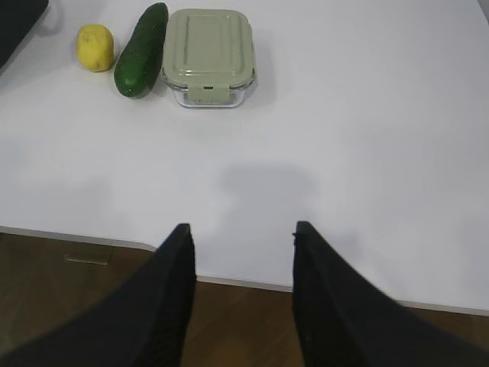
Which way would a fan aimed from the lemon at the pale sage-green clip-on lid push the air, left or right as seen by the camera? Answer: right
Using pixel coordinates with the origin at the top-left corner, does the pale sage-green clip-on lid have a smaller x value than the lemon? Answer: no
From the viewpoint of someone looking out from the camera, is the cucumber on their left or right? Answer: left
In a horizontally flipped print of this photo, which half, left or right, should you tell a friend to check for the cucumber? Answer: right
